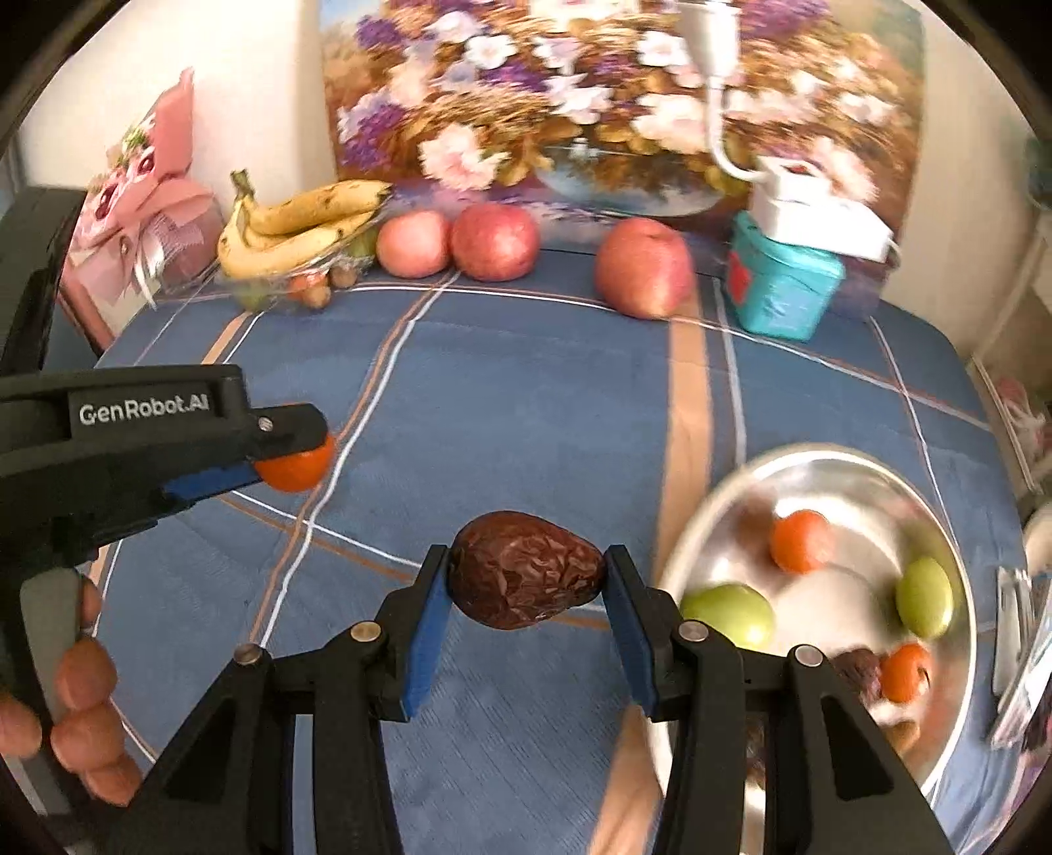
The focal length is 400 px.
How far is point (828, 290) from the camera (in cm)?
22.5
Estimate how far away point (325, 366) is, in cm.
28.0
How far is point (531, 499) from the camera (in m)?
0.212
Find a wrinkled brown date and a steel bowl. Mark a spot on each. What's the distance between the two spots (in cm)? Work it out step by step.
Wrinkled brown date: pixel (517, 568), depth ≈ 10.5 cm
Steel bowl: pixel (841, 607), depth ≈ 16.2 cm
Gap in the image plane ≈ 18.9 cm
Depth gap = 16.2 - 10.5 = 5.7 cm
Straight-line distance = √(gap in the image plane² + depth gap²) = √(18.9² + 5.7²) = 19.7 cm
